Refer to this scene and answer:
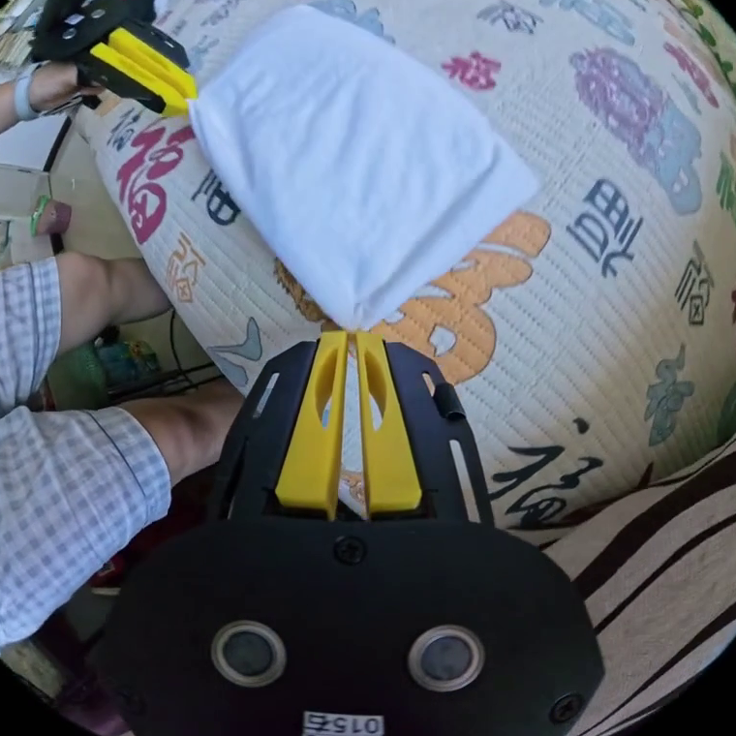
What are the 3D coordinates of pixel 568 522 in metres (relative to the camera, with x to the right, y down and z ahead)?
(0.188, 0.149, 0.193)

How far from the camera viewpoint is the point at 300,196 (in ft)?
0.525

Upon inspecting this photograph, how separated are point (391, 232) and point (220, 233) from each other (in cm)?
15.6

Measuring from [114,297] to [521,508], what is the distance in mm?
709

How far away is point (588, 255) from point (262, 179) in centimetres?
24.6

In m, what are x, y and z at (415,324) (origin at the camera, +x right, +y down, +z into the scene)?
(0.034, -0.030, 0.186)

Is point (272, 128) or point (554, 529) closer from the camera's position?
point (272, 128)

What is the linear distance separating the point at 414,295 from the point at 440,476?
14.0 cm

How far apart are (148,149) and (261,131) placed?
0.739 feet

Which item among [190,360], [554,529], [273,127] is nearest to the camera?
[273,127]

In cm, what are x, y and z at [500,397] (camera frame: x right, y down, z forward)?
(9.6, 2.3, 18.7)

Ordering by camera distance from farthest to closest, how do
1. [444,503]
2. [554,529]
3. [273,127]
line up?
[554,529], [273,127], [444,503]

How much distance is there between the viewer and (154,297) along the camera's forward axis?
1.579ft

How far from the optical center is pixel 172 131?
188mm

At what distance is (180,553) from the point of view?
0.042 meters

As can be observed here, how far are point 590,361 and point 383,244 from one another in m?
0.178

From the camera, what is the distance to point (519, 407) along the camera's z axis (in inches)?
7.30

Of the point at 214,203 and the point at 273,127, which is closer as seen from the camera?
the point at 273,127

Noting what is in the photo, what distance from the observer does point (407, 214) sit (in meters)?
0.159

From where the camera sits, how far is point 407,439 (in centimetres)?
7.5

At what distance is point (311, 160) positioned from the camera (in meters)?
0.151

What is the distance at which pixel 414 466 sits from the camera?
0.069m

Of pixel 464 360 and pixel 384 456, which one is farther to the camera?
pixel 464 360
